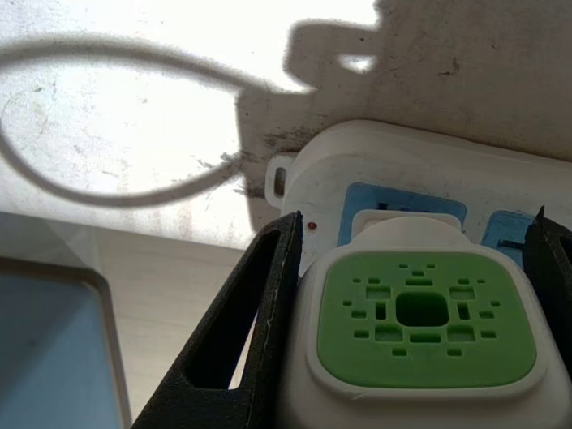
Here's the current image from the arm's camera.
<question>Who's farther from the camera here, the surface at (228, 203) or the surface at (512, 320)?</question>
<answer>the surface at (228, 203)</answer>
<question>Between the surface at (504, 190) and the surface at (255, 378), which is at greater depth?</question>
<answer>the surface at (504, 190)</answer>
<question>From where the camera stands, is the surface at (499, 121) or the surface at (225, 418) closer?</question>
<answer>the surface at (225, 418)</answer>
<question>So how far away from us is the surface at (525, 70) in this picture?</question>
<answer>about 15.4 cm</answer>
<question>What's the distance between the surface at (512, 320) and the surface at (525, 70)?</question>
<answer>about 10.2 cm</answer>
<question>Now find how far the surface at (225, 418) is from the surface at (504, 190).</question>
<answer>about 11.4 cm</answer>
